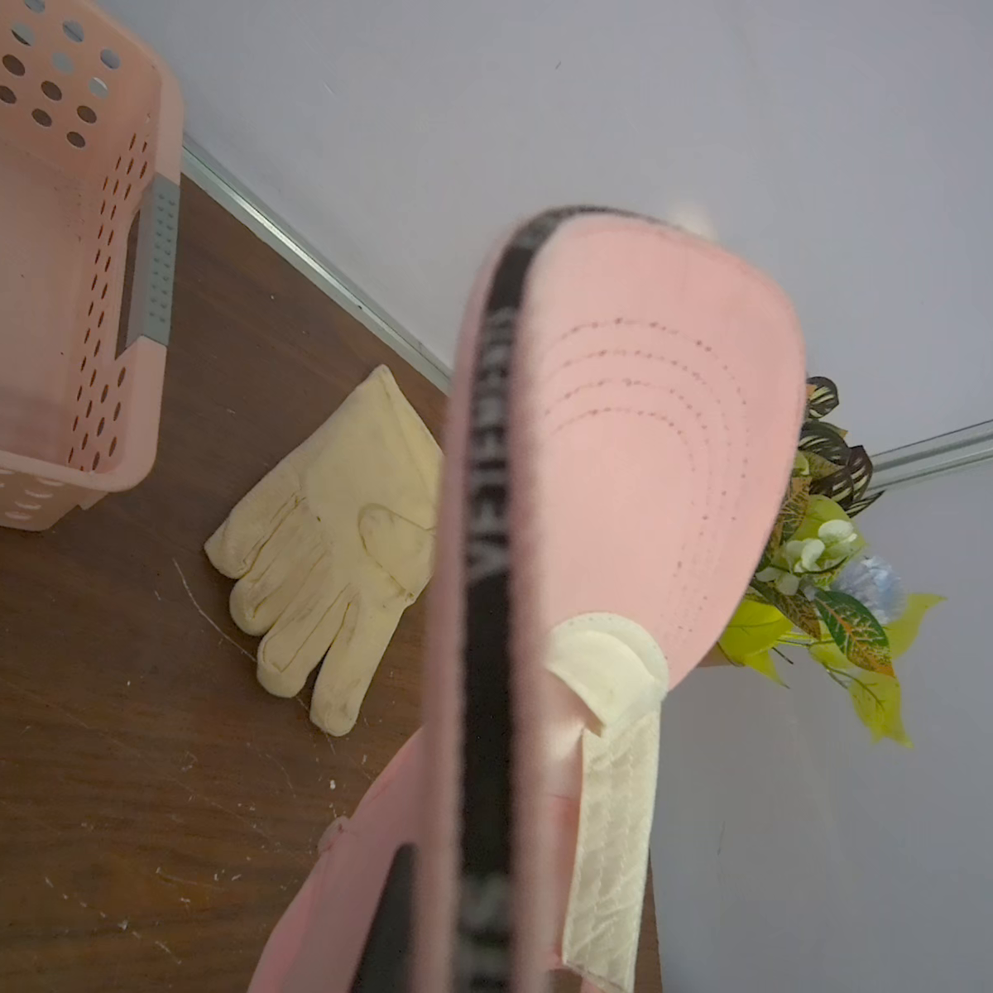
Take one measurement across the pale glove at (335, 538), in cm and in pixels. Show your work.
True size ≈ 13.0 cm
Opposite edges: (270, 471), (404, 608)
Apparent size = √((404 − 270)² + (608 − 471)²) = 192 px
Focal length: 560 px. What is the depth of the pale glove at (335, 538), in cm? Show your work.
Distance from the camera = focal length × true size ÷ apparent size = 560 × 13.0 ÷ 192 = 37.9 cm
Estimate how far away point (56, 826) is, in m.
0.232
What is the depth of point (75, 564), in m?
0.260
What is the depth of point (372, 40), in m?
0.323
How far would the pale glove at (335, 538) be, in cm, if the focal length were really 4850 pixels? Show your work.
Distance from the camera = focal length × true size ÷ apparent size = 4850 × 13.0 ÷ 192 = 328.4 cm
